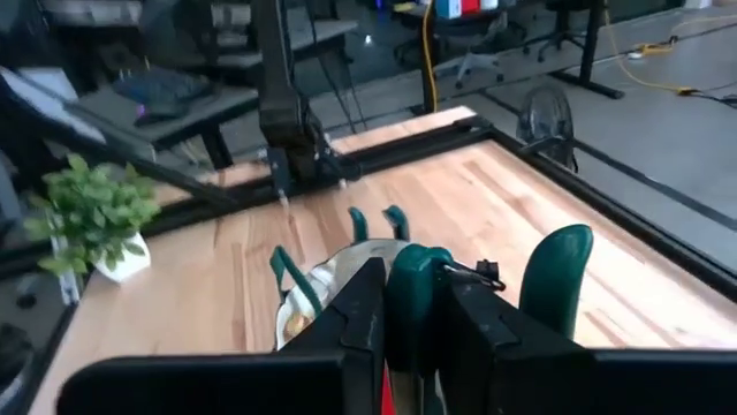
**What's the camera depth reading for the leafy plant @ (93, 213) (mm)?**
about 463 millimetres

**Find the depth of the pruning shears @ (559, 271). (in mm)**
about 72 millimetres

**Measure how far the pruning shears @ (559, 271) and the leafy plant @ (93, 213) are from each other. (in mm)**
about 552 millimetres

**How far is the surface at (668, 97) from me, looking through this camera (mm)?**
about 2670 millimetres

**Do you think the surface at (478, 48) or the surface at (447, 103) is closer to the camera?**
the surface at (447, 103)

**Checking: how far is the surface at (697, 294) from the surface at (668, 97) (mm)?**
about 3020 millimetres

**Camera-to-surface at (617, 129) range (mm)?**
about 2413 millimetres

